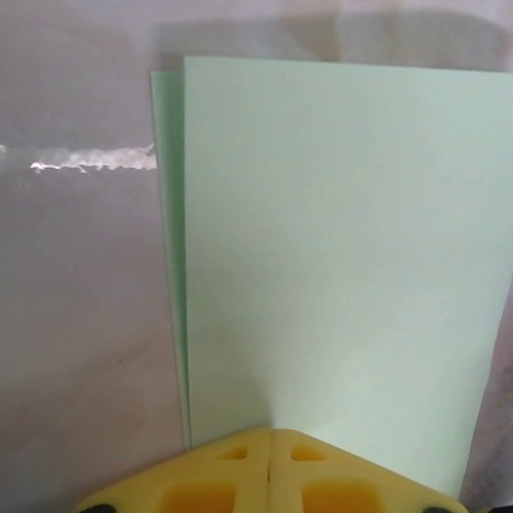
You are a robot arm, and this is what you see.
What distance is the pale mint-green paper at (357, 193) from the camera at? 7.4 centimeters
Is the pale mint-green paper at (357, 193) positioned to the left or right of the gripper in this frame? Right
Along the tool's up/down axis, how far is the pale mint-green paper at (357, 193) from the gripper's pointing line? Up by 5.0 centimeters
